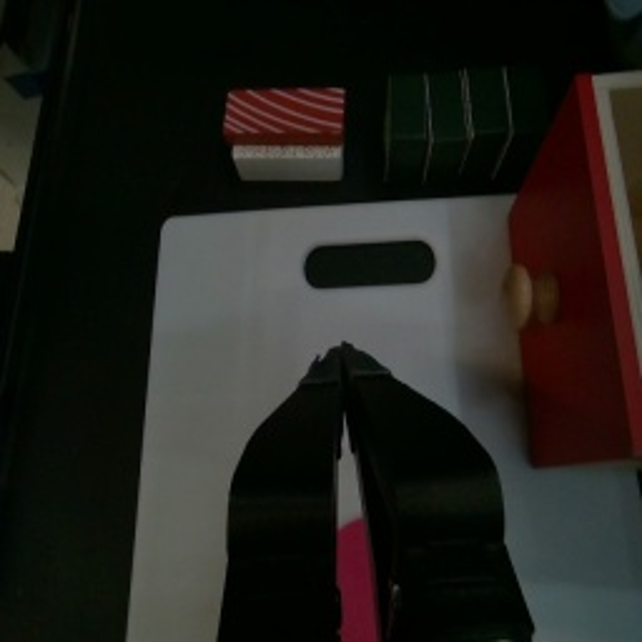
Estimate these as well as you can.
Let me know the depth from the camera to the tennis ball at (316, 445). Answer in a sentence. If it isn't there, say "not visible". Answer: not visible
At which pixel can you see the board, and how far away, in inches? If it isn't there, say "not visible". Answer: (252, 327), 10.0 inches
